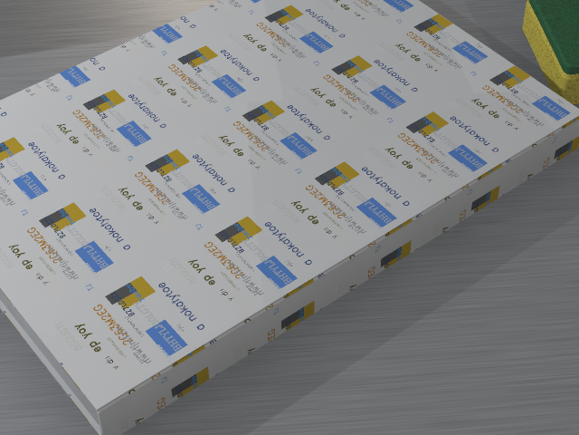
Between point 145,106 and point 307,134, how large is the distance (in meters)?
0.07

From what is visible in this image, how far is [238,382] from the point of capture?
42.9cm

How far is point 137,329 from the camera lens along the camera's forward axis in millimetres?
421

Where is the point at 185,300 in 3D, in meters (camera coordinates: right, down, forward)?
(-0.039, 0.031, 0.430)

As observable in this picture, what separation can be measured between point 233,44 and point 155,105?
55 millimetres

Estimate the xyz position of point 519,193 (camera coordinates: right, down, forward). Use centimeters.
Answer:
(10.0, -1.0, 49.6)

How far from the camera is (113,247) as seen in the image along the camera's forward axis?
449 millimetres

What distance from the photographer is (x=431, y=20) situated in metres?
0.55

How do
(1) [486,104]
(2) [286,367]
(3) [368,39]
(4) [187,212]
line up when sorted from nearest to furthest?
1. (2) [286,367]
2. (4) [187,212]
3. (1) [486,104]
4. (3) [368,39]

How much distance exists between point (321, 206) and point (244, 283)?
5.1 centimetres

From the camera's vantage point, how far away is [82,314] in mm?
426

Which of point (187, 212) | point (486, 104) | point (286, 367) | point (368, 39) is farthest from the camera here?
point (368, 39)

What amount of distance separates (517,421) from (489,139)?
0.13 meters

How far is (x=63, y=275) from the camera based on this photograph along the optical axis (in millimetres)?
440

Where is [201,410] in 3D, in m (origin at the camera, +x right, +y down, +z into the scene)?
(-0.033, 0.071, 0.421)

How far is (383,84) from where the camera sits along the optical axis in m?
0.52

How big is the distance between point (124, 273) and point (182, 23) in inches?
6.29

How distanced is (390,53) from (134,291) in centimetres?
17.8

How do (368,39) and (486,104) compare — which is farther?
(368,39)

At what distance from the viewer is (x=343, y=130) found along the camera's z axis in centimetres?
49.5

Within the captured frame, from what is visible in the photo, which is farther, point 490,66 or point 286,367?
point 490,66

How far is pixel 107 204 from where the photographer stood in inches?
18.35
